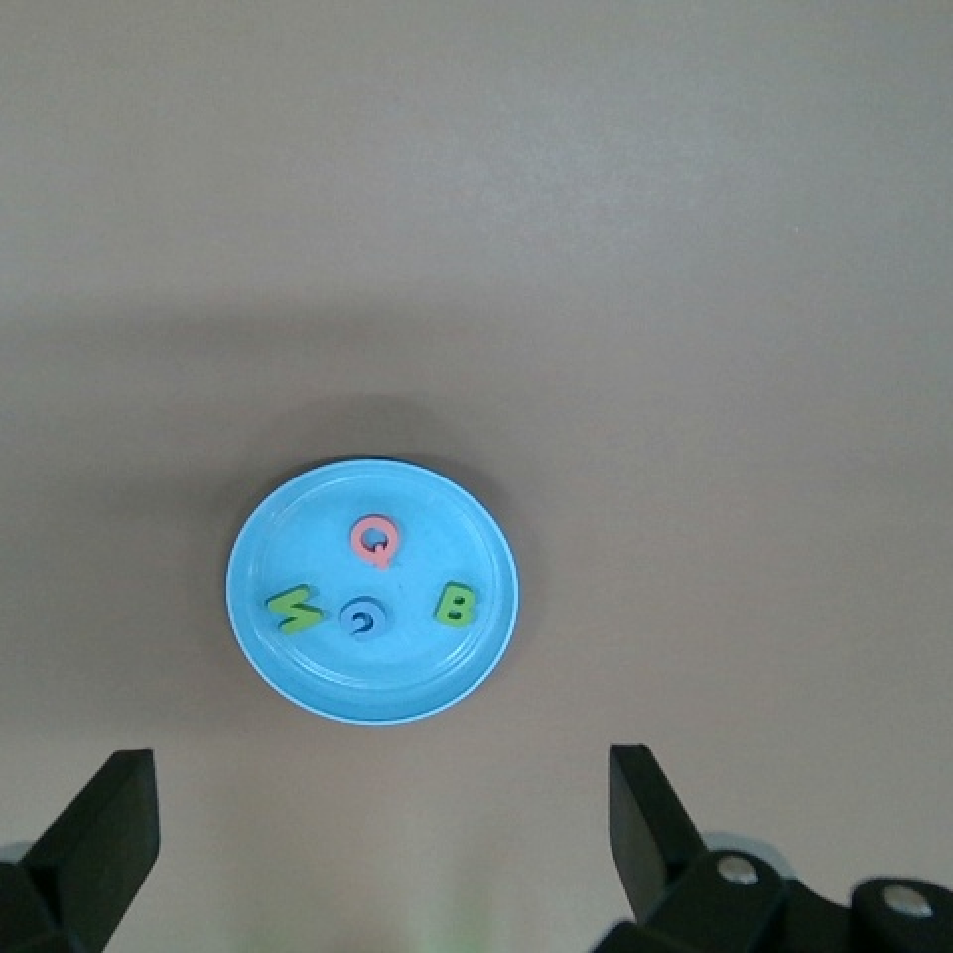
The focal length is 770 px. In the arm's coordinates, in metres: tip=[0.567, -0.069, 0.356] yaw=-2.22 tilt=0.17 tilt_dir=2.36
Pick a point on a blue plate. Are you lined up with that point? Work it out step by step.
Blue plate: pixel (370, 576)
Where the gripper would land: (422, 418)
Error right in the image ≈ -0.037 m
Error up in the image ≈ -0.111 m
Image right, in the arm's axes = (cos(yaw), sin(yaw)) = (cos(-2.22), sin(-2.22)) = (-0.605, -0.797)
Image up, in the arm's axes = (-sin(yaw), cos(yaw)) = (0.797, -0.605)
Move = error right × image right + error up × image up = -0.037 × (-0.605, -0.797) + (-0.111) × (0.797, -0.605) = (-0.066, 0.097) m
Goal = tip + move = (0.567, -0.069) + (-0.066, 0.097) = (0.501, 0.028) m
Length of the move = √((-0.066)² + 0.097²) = 0.117 m
Lined up (within 0.02 m)? 0.117 ≥ 0.02, so no
